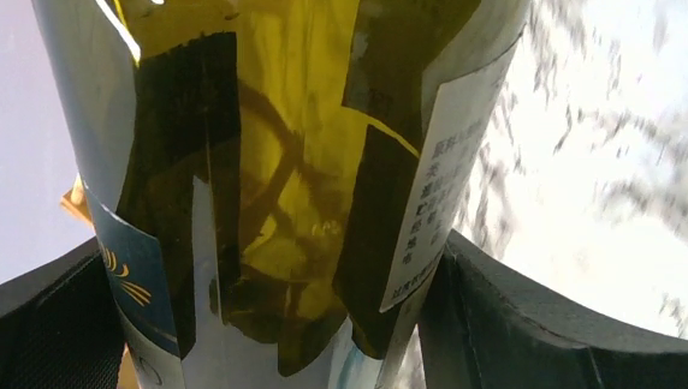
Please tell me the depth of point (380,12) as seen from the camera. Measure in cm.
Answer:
6.1 cm.
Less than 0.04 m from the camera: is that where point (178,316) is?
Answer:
No.
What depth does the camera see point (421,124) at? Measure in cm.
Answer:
7.0 cm.
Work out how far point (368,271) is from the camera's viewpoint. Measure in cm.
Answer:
8.1 cm.
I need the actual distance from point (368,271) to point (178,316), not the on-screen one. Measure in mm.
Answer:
31 mm.
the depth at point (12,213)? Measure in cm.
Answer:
56.9 cm.
